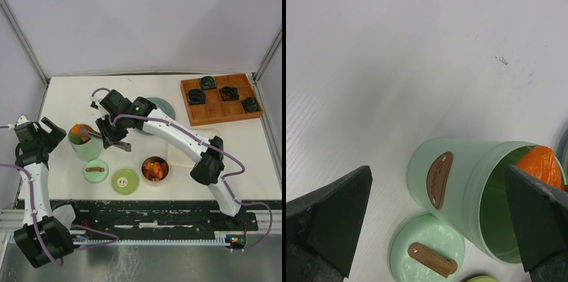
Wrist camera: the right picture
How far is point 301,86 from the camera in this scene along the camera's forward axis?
249 millimetres

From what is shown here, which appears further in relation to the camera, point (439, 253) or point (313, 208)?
point (439, 253)

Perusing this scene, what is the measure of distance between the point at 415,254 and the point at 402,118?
171mm

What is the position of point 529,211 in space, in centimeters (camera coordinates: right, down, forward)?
(4.7, 3.3, 10.3)

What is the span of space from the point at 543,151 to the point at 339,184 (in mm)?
150

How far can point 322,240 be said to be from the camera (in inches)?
3.54

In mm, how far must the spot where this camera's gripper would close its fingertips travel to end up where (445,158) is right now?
77

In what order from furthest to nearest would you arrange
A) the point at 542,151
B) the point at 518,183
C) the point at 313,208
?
the point at 542,151, the point at 518,183, the point at 313,208

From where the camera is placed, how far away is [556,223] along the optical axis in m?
0.08

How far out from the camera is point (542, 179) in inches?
6.76

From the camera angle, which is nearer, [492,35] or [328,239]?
[328,239]

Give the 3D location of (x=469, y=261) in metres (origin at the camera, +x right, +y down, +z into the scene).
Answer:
(0.066, 0.188, 0.352)

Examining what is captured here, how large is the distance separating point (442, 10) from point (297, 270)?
1.082 ft

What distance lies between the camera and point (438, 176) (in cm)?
22.2

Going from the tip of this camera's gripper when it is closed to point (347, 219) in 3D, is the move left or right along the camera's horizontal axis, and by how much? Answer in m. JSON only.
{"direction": "left", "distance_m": 0.045}

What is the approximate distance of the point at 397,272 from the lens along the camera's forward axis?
11.14 inches

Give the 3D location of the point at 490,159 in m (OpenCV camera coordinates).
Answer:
(0.050, 0.015, 0.179)

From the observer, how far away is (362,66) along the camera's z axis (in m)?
0.27

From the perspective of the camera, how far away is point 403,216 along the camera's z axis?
0.30 meters

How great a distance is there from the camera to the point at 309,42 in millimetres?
250

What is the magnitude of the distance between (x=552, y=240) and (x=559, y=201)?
15mm

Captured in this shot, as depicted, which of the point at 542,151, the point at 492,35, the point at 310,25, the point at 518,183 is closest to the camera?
the point at 518,183

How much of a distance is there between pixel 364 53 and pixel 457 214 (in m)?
0.21

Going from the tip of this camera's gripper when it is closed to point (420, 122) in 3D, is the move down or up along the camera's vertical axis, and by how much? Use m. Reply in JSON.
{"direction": "up", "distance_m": 0.044}

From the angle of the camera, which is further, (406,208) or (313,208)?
(406,208)

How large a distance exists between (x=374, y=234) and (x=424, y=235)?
2.46 inches

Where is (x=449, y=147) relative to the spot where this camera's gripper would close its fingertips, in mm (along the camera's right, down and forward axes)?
(17, -12, 89)
